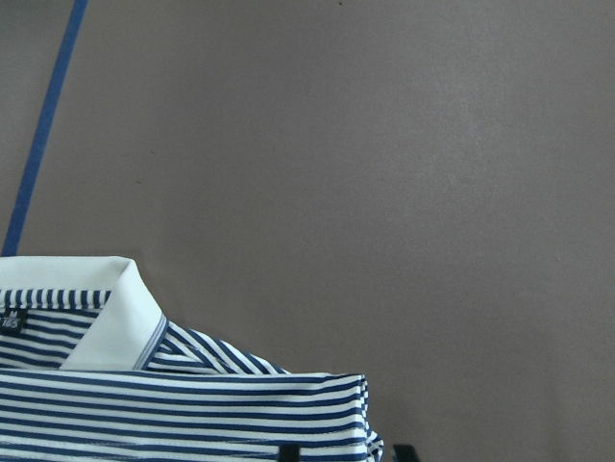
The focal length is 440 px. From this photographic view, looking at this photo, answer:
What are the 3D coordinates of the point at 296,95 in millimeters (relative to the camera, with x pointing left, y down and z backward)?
(8, -86, -285)

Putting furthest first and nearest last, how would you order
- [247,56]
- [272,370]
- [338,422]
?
[247,56]
[272,370]
[338,422]

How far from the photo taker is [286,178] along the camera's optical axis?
27.1 cm

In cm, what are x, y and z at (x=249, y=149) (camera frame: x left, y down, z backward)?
(3.7, -5.0, -27.8)

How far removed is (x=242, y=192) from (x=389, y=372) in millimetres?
134

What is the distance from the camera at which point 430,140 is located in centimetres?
27.0

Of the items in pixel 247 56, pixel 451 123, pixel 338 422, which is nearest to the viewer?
pixel 338 422

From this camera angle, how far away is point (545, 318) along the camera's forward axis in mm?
240

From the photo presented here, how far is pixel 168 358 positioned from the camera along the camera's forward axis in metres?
0.24

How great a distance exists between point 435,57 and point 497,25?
4.6 cm

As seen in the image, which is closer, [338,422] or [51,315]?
[338,422]

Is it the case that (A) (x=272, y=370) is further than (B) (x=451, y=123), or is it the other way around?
(B) (x=451, y=123)

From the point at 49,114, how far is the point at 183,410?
0.21 m

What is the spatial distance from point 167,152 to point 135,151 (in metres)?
0.02

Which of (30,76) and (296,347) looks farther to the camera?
(30,76)

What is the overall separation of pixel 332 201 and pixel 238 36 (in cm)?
13.4

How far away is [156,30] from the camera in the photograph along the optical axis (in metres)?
0.30

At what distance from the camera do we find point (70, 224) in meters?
0.28

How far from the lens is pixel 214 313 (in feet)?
0.83

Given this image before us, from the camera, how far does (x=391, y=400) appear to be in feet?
0.77

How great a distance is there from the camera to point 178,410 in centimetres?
22.8

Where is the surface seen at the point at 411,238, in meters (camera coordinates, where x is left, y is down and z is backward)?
(-0.059, 0.005, -0.257)

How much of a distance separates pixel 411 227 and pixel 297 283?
7.4 centimetres
